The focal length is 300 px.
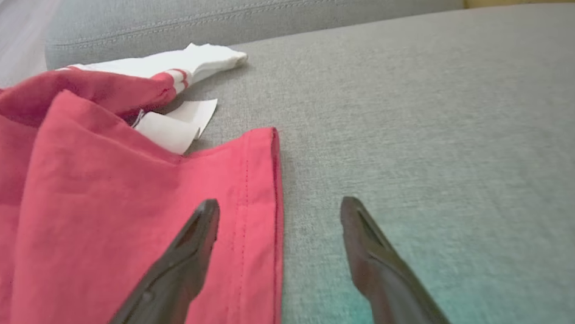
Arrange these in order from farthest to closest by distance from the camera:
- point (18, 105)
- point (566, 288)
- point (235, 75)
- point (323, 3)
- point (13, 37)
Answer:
point (13, 37)
point (323, 3)
point (235, 75)
point (18, 105)
point (566, 288)

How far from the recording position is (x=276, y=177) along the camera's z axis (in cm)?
14.2

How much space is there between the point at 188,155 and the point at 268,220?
0.206 feet

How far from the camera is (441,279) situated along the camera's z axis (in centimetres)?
11.3

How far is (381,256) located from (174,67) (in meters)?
0.174

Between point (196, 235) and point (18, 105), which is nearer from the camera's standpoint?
point (196, 235)

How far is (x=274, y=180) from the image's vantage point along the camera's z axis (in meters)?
0.139

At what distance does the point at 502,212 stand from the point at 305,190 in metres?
0.084

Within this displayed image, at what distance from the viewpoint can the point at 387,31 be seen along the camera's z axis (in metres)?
0.236

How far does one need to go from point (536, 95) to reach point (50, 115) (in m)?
0.248

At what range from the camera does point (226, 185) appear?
0.462 ft

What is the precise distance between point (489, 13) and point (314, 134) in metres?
0.199

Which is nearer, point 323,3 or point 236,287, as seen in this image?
point 236,287

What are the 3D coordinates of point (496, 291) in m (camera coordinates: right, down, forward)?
(0.077, 0.048, 0.109)

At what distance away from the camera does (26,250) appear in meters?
0.096

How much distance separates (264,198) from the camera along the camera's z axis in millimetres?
133

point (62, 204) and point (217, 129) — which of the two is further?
point (217, 129)

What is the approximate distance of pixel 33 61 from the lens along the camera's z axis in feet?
3.446

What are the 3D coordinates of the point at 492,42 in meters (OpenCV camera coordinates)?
(0.140, -0.081, 0.213)

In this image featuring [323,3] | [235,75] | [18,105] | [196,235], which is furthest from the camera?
[323,3]

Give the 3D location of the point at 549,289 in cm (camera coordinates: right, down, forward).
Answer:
(9.7, 4.7, 10.8)

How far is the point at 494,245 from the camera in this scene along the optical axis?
0.119 meters

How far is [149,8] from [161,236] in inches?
13.54
